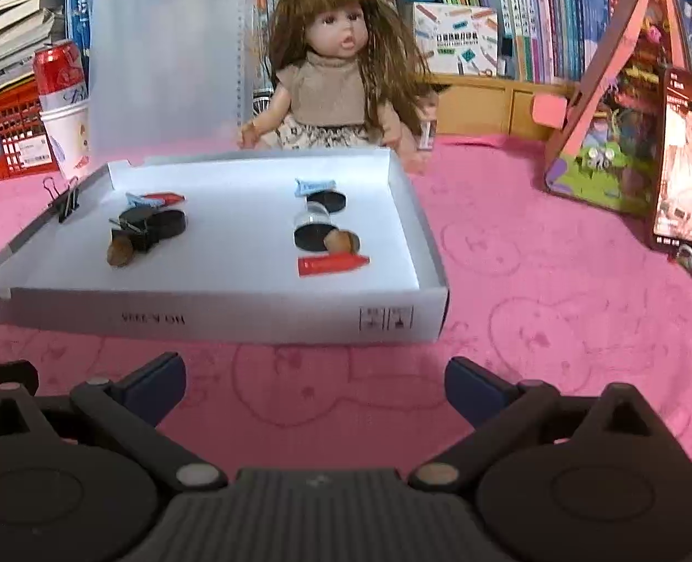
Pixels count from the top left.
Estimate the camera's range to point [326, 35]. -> 370mm
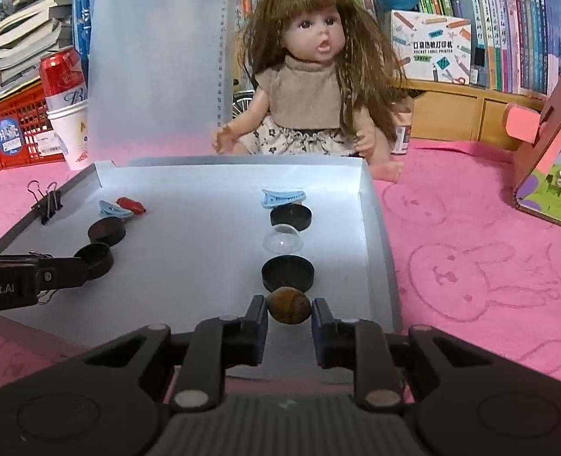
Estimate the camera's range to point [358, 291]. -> 200mm
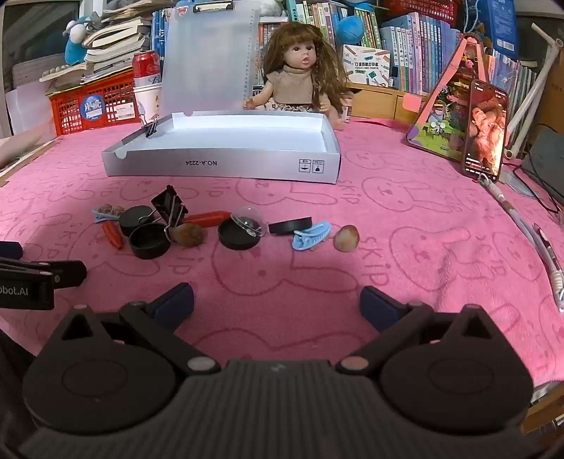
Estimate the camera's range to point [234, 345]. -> 131mm
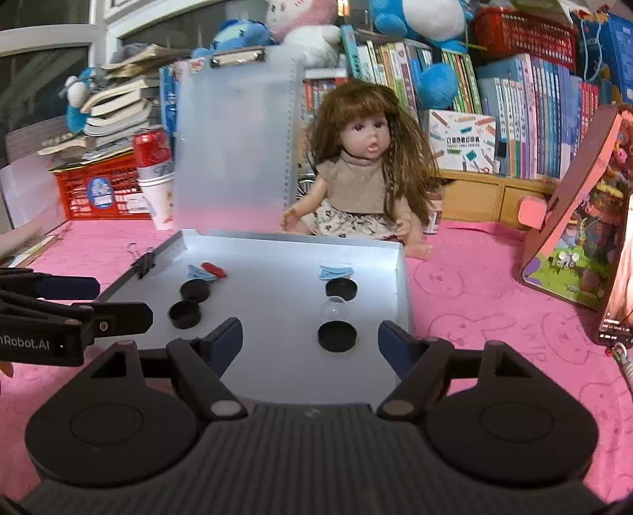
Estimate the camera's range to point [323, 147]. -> 387mm
